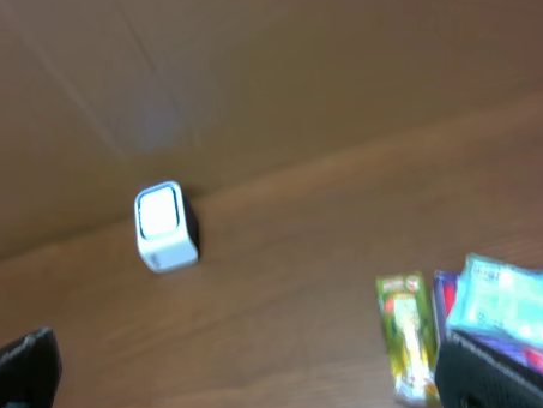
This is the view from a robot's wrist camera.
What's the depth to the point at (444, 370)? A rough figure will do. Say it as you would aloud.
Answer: Nine centimetres.
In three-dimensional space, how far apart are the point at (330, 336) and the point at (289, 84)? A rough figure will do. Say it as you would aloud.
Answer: Thirty-eight centimetres.
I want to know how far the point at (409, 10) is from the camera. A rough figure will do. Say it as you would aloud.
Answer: Fifty-seven centimetres.
